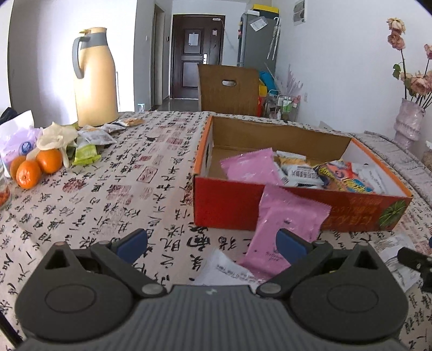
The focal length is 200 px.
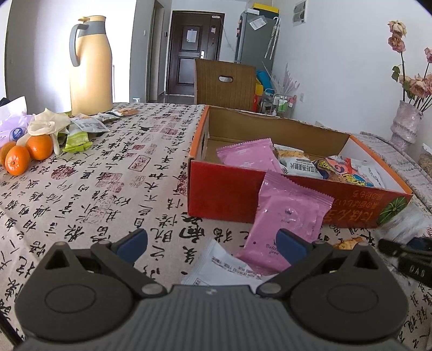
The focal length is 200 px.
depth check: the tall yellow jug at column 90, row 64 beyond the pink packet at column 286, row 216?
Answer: yes
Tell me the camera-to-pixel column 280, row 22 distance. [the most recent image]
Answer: 83.6 inches
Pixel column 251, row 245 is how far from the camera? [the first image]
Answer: 6.9 inches
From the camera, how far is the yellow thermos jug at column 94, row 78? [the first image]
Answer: 17.5 inches
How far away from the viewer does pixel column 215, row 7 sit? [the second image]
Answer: 126.6 inches
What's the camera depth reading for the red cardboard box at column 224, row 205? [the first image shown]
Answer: 8.1 inches
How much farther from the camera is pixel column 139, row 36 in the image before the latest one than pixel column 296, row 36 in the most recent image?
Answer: 15.3 inches
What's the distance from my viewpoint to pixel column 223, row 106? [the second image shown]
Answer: 44.9 inches
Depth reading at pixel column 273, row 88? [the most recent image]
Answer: 89.3 inches
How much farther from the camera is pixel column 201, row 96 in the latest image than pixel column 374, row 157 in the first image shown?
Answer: 30.8 inches
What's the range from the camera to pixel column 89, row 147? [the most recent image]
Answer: 12.7 inches
